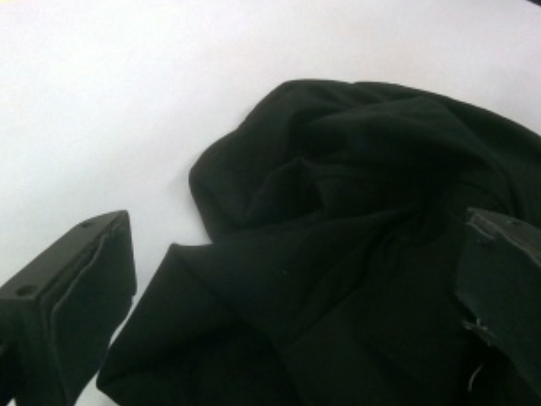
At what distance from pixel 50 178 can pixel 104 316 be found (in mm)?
148

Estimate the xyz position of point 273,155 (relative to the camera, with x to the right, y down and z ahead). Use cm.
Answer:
(0.1, -2.3, 19.2)

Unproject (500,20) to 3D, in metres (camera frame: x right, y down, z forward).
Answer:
(0.232, -0.183, 0.395)

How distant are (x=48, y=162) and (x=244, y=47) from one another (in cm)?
16.9

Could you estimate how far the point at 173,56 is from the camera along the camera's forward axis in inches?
10.92

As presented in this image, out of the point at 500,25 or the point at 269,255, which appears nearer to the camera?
the point at 269,255

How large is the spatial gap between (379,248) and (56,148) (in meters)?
0.179

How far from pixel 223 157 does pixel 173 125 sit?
0.052 m

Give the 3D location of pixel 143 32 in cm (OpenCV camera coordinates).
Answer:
(-9.6, -12.8, 28.8)

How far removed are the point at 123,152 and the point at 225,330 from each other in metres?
0.124

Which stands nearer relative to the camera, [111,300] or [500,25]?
[111,300]

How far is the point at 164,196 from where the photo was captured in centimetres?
20.4

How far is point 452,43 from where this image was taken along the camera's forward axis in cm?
35.4

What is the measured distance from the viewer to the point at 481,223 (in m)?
0.080

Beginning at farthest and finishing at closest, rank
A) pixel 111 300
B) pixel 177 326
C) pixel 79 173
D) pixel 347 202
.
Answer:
1. pixel 79 173
2. pixel 347 202
3. pixel 177 326
4. pixel 111 300

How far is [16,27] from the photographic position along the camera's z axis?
0.881 ft

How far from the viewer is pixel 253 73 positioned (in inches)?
10.99

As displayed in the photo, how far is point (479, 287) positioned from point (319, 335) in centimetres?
7.9

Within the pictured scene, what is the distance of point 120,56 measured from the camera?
0.877ft

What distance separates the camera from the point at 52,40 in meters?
0.266

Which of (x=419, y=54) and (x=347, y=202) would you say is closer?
(x=347, y=202)

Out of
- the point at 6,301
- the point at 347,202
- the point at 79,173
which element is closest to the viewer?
the point at 6,301

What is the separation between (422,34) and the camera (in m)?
0.354
